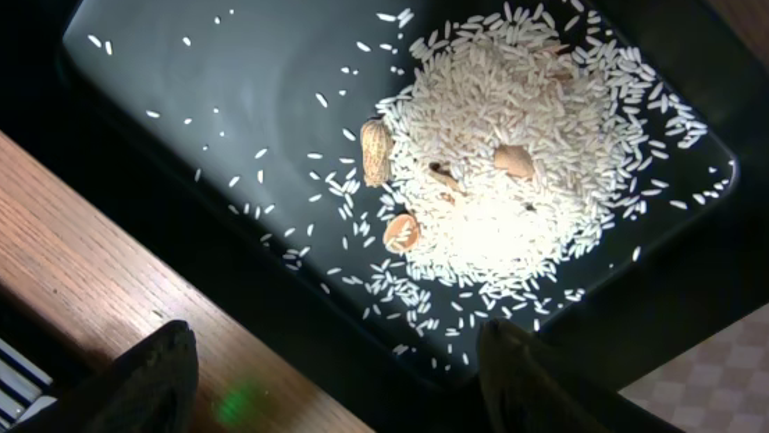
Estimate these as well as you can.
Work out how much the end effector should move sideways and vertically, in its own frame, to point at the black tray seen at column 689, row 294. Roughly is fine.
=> 0.14 metres to the right; 0.04 metres down
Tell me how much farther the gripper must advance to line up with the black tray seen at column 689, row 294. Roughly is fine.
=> 0.07 metres
